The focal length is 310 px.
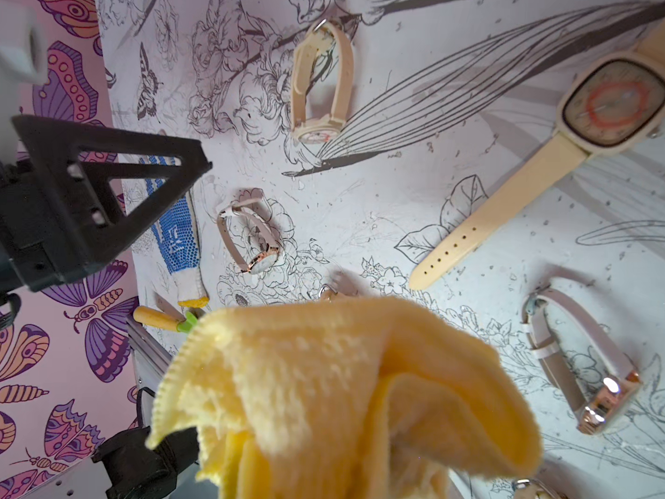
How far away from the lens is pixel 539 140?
16.2 cm

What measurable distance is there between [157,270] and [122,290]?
0.219 meters

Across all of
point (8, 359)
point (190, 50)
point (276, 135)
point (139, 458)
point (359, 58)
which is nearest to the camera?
point (359, 58)

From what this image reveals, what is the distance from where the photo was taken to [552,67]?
0.154 meters

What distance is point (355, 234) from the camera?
241 millimetres

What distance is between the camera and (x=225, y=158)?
31.9cm

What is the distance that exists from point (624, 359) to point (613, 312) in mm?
21

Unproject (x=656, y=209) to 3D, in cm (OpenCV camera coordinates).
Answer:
(13.7, -1.5, 14.3)

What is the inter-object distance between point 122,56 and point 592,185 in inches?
20.71

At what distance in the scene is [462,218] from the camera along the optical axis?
191mm

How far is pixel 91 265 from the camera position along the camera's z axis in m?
0.140

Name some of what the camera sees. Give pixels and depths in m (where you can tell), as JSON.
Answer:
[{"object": "square dial", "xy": [617, 102], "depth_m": 0.138}, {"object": "yellow cloth", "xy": [333, 406]}]

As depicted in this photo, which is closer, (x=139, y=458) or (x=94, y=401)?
(x=139, y=458)

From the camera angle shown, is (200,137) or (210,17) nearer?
(210,17)

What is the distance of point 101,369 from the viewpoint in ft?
2.081

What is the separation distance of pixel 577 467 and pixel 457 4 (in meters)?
0.243

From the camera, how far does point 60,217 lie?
13.3cm

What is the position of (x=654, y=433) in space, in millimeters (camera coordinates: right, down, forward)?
(153, 82, 160)
